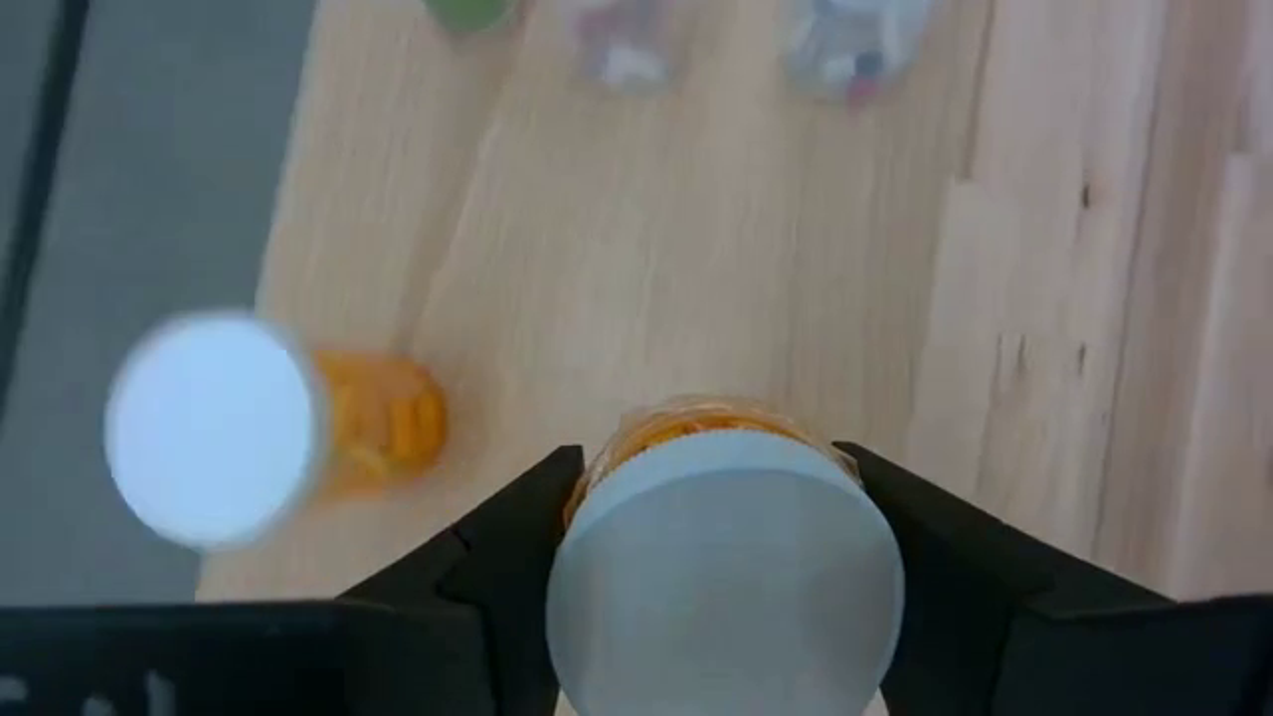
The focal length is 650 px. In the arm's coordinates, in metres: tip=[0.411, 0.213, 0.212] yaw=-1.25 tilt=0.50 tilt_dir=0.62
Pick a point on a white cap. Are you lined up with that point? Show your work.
White cap: pixel (219, 398)
Going straight down, the gripper lands at: (702, 478)
Offset right in the image ≈ -0.094 m
Offset up in the image ≈ 0.015 m
Image right, in the arm's axes = (cos(yaw), sin(yaw)) = (cos(-1.25), sin(-1.25)) = (0.315, -0.949)
Image up, in the arm's axes = (-sin(yaw), cos(yaw)) = (0.949, 0.315)
Move = offset right * image right + offset up * image up = -0.094 * (0.315, -0.949) + 0.015 * (0.949, 0.315) = (-0.015, 0.094) m
Goal = tip + move = (0.411, 0.213) + (-0.015, 0.094) = (0.396, 0.307) m
Distance to move = sqrt((-0.015)^2 + 0.094^2) = 0.095 m
Lined up (within 0.02 m)? 0.095 >= 0.02, so no
